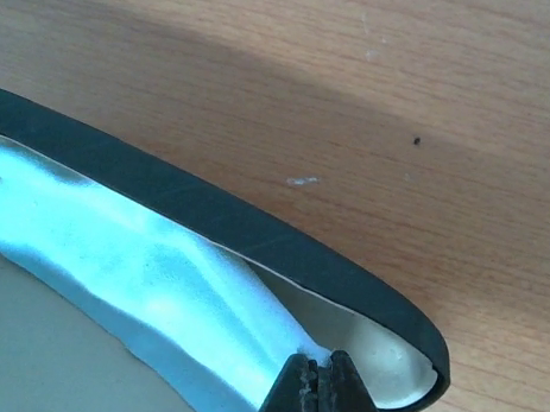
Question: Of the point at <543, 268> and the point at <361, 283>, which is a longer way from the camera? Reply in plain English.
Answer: The point at <543, 268> is the more distant one.

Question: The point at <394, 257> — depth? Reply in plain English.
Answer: It's about 138mm away.

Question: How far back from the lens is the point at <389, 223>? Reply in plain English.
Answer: Depth: 139mm.

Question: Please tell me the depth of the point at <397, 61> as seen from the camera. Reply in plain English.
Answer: Close to 140mm.

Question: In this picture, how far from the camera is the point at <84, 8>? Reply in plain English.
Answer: About 177mm.

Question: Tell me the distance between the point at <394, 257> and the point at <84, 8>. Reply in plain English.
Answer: Looks like 144mm.

